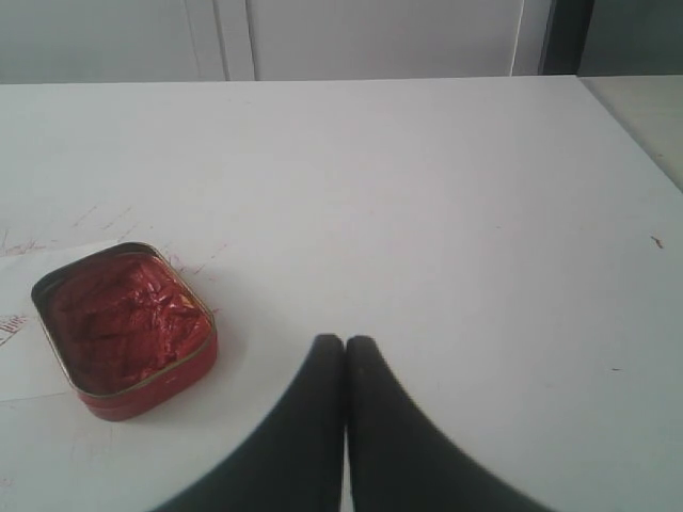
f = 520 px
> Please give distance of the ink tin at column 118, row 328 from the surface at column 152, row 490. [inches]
4 inches.
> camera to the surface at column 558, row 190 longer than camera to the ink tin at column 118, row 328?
Yes.
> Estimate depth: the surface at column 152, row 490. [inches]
10 inches.
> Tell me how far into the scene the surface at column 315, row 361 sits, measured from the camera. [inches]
4 inches.
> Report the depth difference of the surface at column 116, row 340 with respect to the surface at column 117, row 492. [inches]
2 inches.
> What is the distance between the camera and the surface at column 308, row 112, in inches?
23 inches.
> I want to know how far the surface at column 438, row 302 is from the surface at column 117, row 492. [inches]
8 inches.
